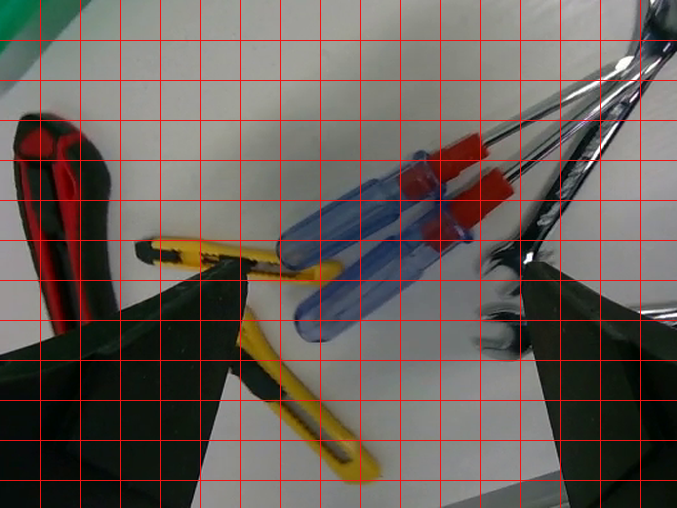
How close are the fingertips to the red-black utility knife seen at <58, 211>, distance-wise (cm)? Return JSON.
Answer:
{"result_cm": 17.8}
